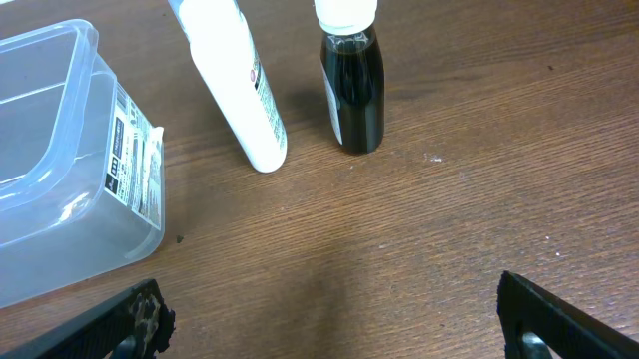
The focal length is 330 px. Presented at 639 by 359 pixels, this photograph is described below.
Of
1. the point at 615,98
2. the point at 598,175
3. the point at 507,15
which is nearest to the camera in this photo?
the point at 598,175

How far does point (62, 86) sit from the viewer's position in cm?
22.0

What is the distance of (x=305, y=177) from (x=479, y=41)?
193 mm

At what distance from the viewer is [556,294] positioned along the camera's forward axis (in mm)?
166

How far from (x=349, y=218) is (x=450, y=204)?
0.207 feet

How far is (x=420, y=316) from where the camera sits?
0.561 ft

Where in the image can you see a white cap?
[345, 12]

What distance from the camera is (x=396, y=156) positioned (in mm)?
227

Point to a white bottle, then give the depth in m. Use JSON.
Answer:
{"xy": [235, 85], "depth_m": 0.171}

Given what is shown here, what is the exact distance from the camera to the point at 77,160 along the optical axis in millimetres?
145

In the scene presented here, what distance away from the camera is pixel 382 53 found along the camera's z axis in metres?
0.286

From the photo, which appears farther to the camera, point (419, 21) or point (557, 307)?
point (419, 21)

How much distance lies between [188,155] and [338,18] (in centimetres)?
16.7

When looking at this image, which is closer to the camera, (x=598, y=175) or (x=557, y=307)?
(x=557, y=307)

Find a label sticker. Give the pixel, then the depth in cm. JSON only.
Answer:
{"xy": [132, 155], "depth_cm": 20.5}

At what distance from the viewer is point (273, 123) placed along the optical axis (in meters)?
0.208

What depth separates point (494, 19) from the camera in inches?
11.25

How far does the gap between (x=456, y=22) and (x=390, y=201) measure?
19.5 cm

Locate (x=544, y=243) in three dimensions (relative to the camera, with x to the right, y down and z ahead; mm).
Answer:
(128, 37, 180)

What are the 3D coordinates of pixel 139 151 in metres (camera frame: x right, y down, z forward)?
(-0.119, -0.018, 0.216)
